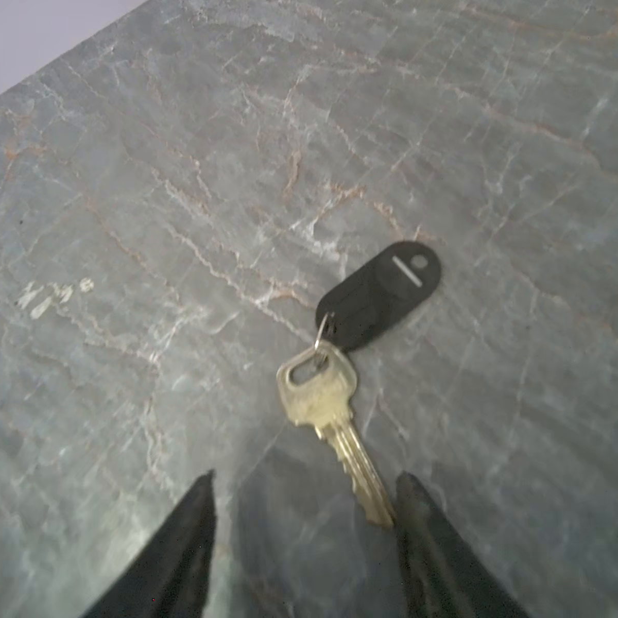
Question: Quick check: fingertips to the black tag, along the approach axis, how far?
(A) 3.1 centimeters
(B) 4.8 centimeters
(C) 2.0 centimeters
(D) 1.3 centimeters
Answer: (B)

Question: What lateral correction lines the TCP up with the black tag?
(A) left 3.0 centimeters
(B) right 3.0 centimeters
Answer: (B)

Question: How far forward until the jaws are level with the key located at (x=318, y=400)?
(A) 1.1 centimeters
(B) 2.5 centimeters
(C) 5.3 centimeters
(D) 11.5 centimeters
Answer: (B)

Question: Across and up/down, how far is the key located at (x=318, y=400) from where the TCP is pointing, in cm?
Answer: right 0.6 centimeters / up 0.9 centimeters

Question: Vertical misalignment, gripper frame, to the black tag: how much and which way?
(A) up 3.5 centimeters
(B) down 3.5 centimeters
Answer: (A)

